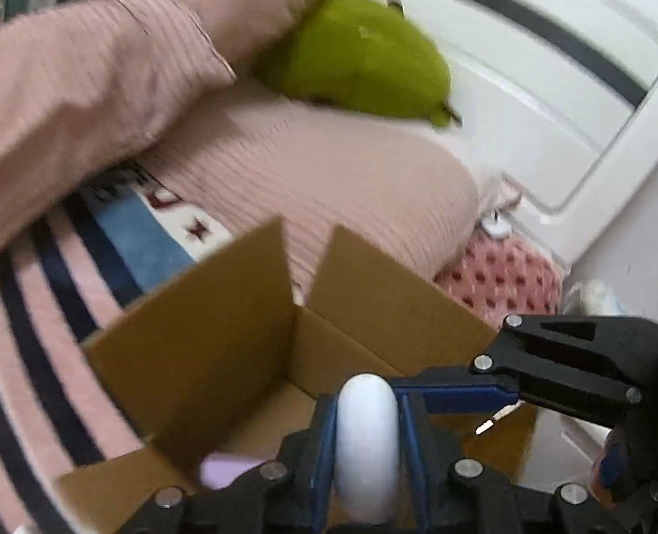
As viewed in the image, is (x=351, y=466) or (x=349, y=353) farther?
(x=349, y=353)

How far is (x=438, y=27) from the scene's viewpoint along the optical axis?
1.751 ft

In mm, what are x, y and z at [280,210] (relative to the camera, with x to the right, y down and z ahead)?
(-54, -63, 381)

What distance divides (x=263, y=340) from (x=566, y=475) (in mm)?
562

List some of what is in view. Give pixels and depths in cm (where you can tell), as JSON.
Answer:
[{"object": "open cardboard box", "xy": [211, 343], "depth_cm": 18.4}, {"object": "white headboard", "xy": [571, 69], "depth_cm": 42.2}, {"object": "green plush toy", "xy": [366, 60], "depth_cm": 46.4}, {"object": "pink striped pillow", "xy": [57, 97]}]

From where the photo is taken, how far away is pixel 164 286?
0.149 meters

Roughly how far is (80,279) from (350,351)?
1.021ft

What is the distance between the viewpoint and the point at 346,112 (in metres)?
0.549

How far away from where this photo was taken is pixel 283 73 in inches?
20.27

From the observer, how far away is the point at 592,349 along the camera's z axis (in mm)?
101

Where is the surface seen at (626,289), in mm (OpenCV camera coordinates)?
(641, 26, 560)

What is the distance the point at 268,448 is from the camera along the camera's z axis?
25.2 cm

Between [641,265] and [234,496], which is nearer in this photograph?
[234,496]

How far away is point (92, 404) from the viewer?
0.241 m

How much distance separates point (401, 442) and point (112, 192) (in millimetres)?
490

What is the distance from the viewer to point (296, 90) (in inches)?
20.90

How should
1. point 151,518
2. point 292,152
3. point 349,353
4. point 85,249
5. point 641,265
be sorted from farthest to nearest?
point 641,265, point 292,152, point 85,249, point 349,353, point 151,518

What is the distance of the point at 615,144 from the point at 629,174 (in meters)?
0.058
